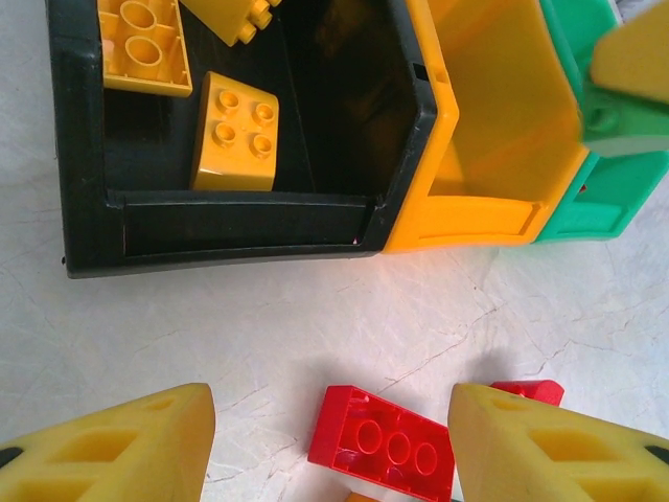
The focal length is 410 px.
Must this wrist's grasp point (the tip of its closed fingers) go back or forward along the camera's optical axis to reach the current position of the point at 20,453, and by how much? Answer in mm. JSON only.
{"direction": "back", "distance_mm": 31}

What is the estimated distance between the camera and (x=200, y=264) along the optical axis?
0.141 metres

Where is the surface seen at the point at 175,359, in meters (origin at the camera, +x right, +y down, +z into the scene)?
(-0.058, 0.041, 0.155)

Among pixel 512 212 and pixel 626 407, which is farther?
pixel 626 407

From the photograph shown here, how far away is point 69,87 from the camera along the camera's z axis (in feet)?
0.304

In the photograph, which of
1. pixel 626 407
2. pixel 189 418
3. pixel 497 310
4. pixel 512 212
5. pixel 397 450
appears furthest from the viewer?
pixel 626 407

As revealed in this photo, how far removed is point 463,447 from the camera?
8.5 centimetres

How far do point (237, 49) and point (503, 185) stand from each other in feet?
0.569

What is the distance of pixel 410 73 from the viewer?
0.151 meters

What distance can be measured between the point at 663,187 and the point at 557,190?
0.392m

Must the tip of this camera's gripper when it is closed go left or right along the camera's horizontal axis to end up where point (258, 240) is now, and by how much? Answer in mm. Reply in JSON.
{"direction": "left", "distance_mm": 26}

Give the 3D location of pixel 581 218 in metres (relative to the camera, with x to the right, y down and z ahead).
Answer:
(0.169, -0.023, 0.271)

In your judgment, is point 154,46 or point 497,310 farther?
point 497,310

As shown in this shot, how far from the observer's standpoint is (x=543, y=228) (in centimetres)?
24.5

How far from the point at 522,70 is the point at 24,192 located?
0.257 metres

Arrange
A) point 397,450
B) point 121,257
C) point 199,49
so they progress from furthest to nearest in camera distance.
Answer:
point 199,49, point 397,450, point 121,257

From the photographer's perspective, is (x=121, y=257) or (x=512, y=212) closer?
(x=121, y=257)

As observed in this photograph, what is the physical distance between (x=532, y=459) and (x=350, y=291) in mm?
149

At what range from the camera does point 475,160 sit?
271mm

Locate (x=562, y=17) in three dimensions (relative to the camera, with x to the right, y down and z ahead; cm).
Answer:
(18.1, -18.1, 31.3)

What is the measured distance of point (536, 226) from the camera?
239 millimetres

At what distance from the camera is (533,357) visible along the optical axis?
271 mm

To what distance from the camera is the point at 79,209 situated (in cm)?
10.9

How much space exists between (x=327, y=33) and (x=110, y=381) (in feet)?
0.575

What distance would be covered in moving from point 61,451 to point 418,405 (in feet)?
0.579

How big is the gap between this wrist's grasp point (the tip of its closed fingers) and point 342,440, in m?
0.081

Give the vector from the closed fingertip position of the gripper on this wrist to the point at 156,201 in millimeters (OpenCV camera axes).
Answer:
(-52, -50, 29)
